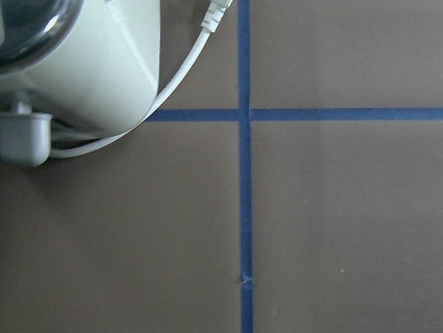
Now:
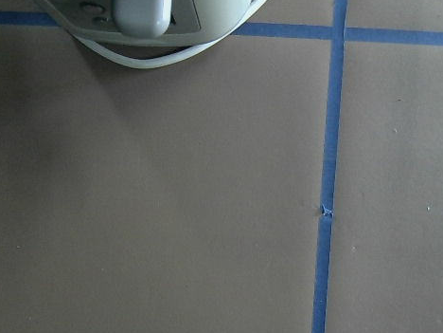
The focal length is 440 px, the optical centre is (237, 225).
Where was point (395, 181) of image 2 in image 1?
[308, 248]
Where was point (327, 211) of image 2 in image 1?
[247, 278]
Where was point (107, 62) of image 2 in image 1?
hidden
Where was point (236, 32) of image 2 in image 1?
[149, 120]
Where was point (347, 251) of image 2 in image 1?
[269, 317]
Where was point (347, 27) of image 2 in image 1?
[252, 108]
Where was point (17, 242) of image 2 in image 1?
out of view
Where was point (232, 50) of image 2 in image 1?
[147, 136]
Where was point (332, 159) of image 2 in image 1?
[248, 231]
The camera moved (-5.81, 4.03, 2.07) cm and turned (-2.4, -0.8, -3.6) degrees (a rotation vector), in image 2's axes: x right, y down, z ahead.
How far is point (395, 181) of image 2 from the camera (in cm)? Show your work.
In image 1: (308, 248)
Lens distortion: small
With the camera's turn undone = (308, 248) rotated by (2.4, 0.8, 3.6) degrees = (313, 234)
Parallax in x = 313 − 395 = -82 px
Pixels from centre = 313 − 237 = 76 px
Depth = (focal length × move right − pixels from centre × move ahead) ÷ parallax = (440 × (-5.81) − 76 × 2.07) ÷ (-82) = (-2556.4 − 157.32) ÷ (-82) = -2713.72 ÷ (-82) = 33.1 cm
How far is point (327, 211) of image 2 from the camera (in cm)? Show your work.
In image 1: (247, 278)
Lens distortion: small
With the camera's turn undone = (247, 278) rotated by (2.4, 0.8, 3.6) degrees = (250, 260)
Parallax in x = 250 − 327 = -77 px
Pixels from centre = 250 − 237 = 13 px
Depth = (focal length × move right − pixels from centre × move ahead) ÷ parallax = (440 × (-5.81) − 13 × 2.07) ÷ (-77) = (-2556.4 − 26.91) ÷ (-77) = -2583.31 ÷ (-77) = 33.5 cm
